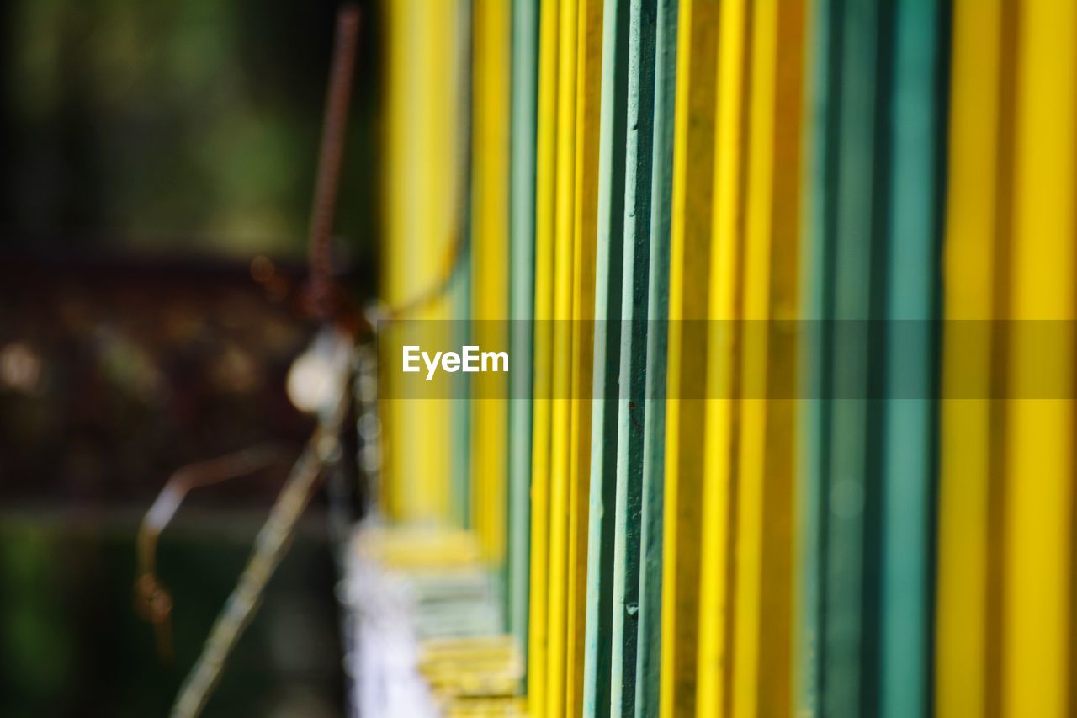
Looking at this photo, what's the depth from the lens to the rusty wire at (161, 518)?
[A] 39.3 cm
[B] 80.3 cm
B
